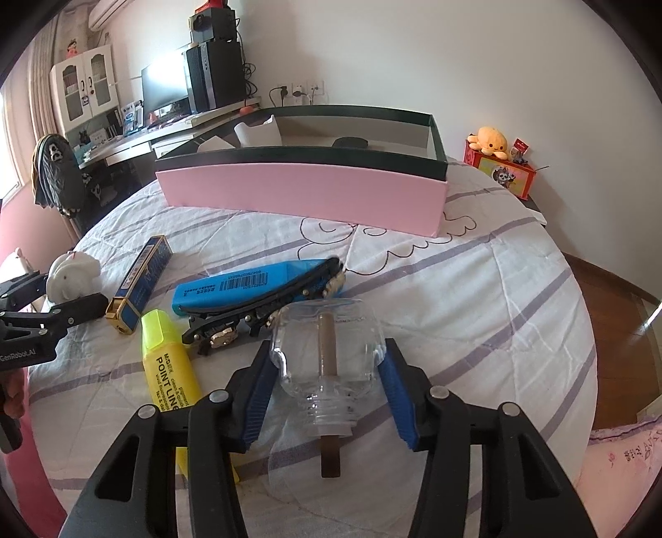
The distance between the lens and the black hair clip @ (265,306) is 12.2 centimeters.
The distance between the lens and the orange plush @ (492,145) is 79.0 centimeters.
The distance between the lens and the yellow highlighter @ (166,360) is 10.1 centimeters.
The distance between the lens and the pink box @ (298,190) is 18.8 centimeters.
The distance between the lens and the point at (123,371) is 10.8 centimeters.
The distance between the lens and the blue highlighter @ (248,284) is 13.6 centimeters.
